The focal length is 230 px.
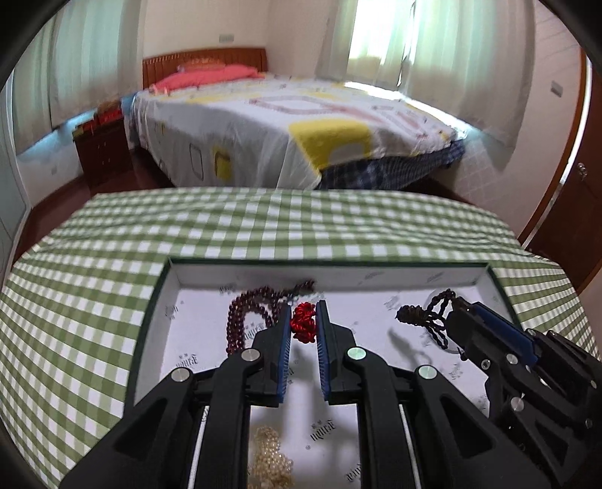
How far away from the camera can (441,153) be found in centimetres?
92.3

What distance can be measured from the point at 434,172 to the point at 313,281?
1.643m

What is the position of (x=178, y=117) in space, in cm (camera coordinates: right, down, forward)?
(-44.0, -47.3, 61.4)

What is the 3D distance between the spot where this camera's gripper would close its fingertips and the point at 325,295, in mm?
69

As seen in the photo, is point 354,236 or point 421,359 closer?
point 421,359

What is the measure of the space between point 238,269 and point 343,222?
16.7cm

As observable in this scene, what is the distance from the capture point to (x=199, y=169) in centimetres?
61.0

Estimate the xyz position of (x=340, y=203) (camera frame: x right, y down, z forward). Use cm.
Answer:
(5.4, -7.2, 33.0)

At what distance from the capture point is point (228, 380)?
0.210ft

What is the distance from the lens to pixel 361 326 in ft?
0.589

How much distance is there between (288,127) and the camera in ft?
1.129

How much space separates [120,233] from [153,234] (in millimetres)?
60

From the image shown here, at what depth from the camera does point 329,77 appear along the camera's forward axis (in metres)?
1.499

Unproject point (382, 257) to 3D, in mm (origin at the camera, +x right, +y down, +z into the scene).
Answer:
(79, 4, 224)

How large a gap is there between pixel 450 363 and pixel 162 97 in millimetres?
1547

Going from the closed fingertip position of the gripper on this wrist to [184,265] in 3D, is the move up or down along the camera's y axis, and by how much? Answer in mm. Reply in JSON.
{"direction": "up", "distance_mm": 24}

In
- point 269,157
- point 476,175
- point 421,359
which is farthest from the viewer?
point 476,175

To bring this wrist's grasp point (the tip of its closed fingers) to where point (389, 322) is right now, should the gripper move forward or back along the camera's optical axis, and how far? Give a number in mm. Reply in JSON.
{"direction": "forward", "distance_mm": 53}

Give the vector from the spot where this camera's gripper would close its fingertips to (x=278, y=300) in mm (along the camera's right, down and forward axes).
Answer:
(-21, 4, 55)

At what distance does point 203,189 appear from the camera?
351mm

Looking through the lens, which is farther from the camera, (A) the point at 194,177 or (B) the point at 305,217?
(A) the point at 194,177

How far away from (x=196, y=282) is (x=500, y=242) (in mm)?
495

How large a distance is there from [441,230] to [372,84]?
1.534 m

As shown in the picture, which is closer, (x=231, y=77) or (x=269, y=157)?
(x=269, y=157)

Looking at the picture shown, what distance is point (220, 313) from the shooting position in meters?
0.175

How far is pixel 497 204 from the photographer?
1.152 meters

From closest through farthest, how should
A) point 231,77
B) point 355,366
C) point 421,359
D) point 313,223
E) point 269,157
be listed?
1. point 355,366
2. point 421,359
3. point 313,223
4. point 269,157
5. point 231,77
